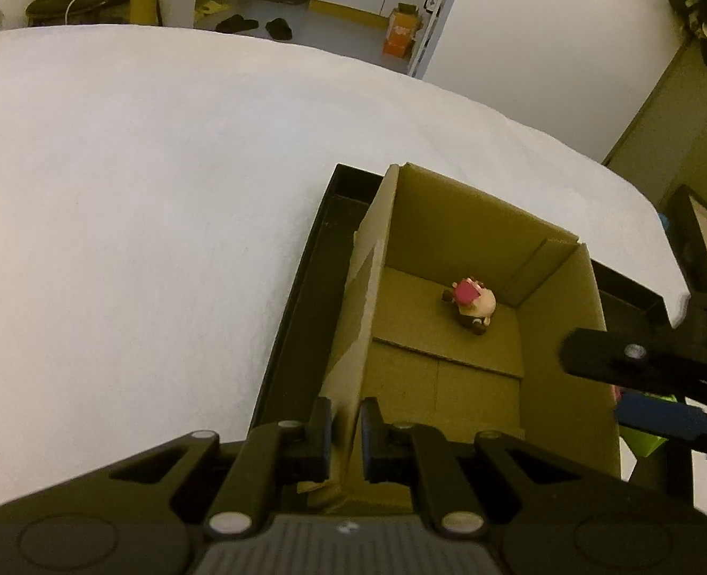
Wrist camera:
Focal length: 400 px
Who's farther from the camera here, the surface at (489, 274) or the surface at (179, 17)? Answer in JSON.
Answer: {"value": "surface at (179, 17)"}
Who's farther from the camera here, the surface at (362, 51) or the surface at (481, 564)? Answer in JSON.
Answer: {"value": "surface at (362, 51)"}
Checking: how far is the surface at (362, 51) from the surface at (571, 82)? (Unit: m) Answer in JSON.
Answer: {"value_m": 1.01}
